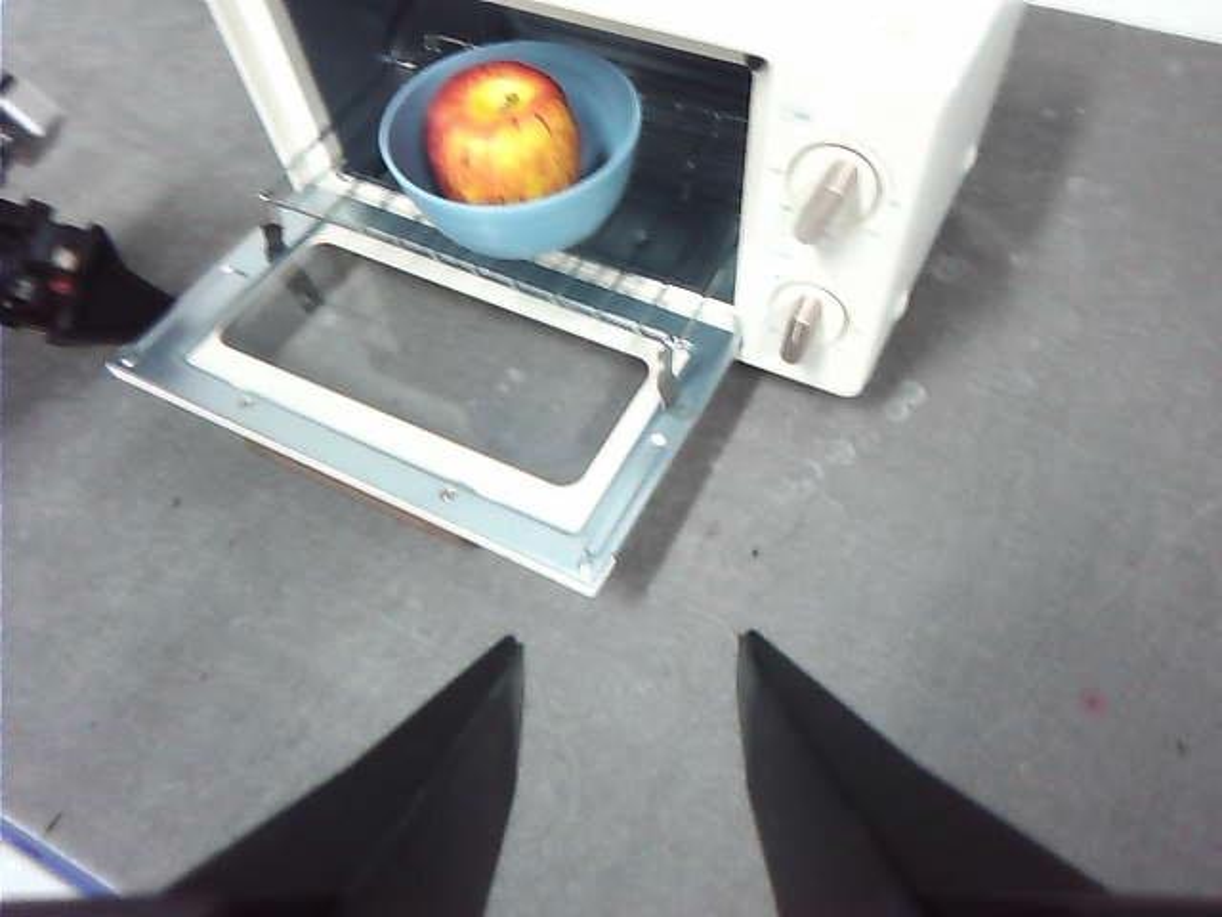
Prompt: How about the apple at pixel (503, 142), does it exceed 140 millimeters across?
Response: no

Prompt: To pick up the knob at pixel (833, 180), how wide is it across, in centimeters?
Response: 4

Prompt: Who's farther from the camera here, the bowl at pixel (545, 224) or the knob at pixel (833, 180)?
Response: bowl

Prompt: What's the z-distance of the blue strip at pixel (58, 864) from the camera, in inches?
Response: 14

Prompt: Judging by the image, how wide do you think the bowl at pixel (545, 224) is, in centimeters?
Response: 12

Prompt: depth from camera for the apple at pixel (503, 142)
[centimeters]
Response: 39

